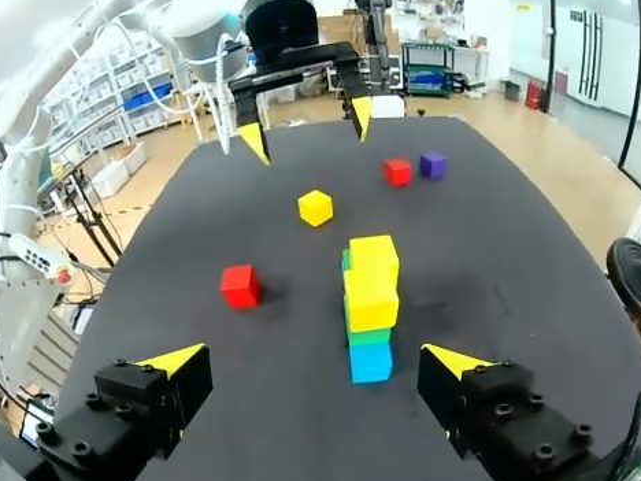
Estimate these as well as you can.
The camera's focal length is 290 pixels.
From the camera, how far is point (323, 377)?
22.1 centimeters

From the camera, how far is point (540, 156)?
203.5 centimeters

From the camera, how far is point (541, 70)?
287.2 centimeters

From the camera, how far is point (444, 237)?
32.6 centimeters

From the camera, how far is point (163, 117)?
381.9 centimeters

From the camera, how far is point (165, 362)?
7.9 centimeters

